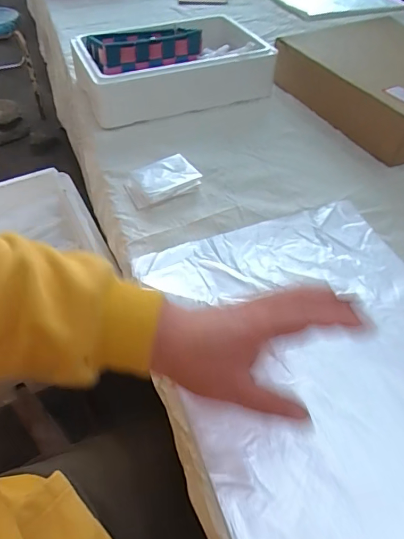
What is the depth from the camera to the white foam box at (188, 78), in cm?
77.5
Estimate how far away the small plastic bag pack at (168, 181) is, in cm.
59.9
